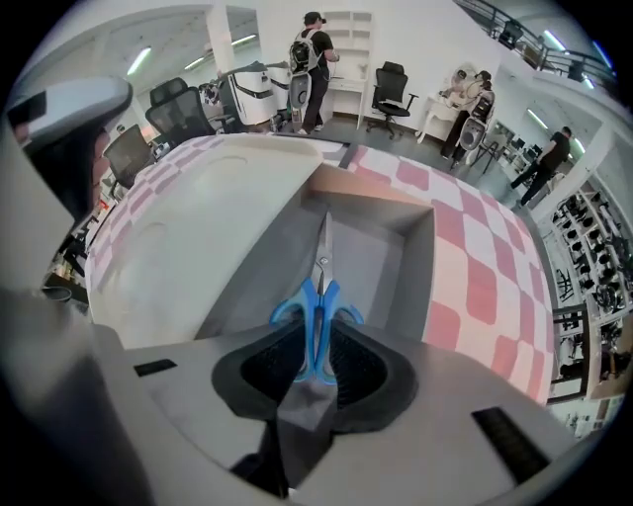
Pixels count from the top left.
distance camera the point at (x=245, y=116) Somewhere near 1.57 m.
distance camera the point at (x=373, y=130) Somewhere near 1.97 m.
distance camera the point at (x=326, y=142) Somewhere near 0.28 m.
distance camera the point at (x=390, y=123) Somewhere near 2.05 m.
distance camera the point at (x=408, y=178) Somewhere near 0.24 m.
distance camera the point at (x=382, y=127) Somewhere near 2.02 m.
